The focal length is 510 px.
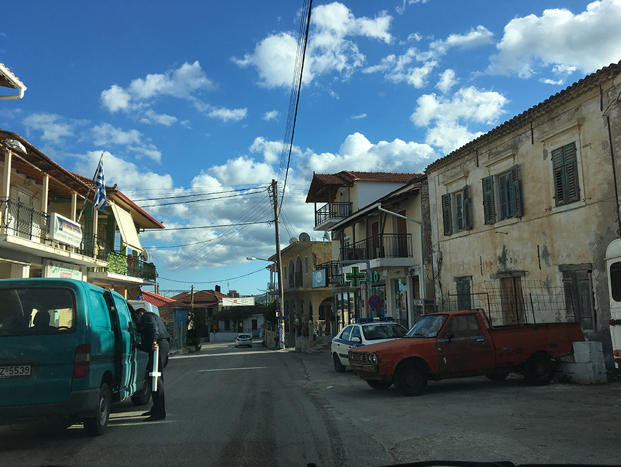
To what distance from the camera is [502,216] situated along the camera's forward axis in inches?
679

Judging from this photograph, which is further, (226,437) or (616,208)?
(616,208)

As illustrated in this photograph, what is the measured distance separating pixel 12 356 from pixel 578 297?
1317 cm

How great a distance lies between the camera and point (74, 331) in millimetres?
6125

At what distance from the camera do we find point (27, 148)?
15906 millimetres

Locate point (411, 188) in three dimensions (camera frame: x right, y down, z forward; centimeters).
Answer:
(451, -200, 2303)

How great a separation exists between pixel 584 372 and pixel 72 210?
19.0 meters

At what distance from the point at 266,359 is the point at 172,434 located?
66.8 ft

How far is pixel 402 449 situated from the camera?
19.9 ft

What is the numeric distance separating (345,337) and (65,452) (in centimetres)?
1211

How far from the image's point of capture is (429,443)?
6.26 metres

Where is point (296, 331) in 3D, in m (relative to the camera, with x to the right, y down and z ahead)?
(-1.18, 8.47, 44.28)

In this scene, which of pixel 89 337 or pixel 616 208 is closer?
pixel 89 337

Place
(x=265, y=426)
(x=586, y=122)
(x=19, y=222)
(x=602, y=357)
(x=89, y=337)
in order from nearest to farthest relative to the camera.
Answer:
(x=89, y=337)
(x=265, y=426)
(x=602, y=357)
(x=586, y=122)
(x=19, y=222)

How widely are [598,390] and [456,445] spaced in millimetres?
5913

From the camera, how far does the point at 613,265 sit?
994 cm

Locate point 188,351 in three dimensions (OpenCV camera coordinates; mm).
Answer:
(-9513, 9183, 40031)

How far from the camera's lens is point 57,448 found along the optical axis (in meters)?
6.20

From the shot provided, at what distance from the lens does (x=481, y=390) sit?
36.3ft

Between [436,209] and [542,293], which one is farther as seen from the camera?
[436,209]

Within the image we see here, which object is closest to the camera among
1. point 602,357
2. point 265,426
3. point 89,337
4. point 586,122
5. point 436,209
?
point 89,337

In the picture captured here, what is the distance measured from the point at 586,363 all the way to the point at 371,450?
7445 millimetres

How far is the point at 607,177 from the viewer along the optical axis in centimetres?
1275
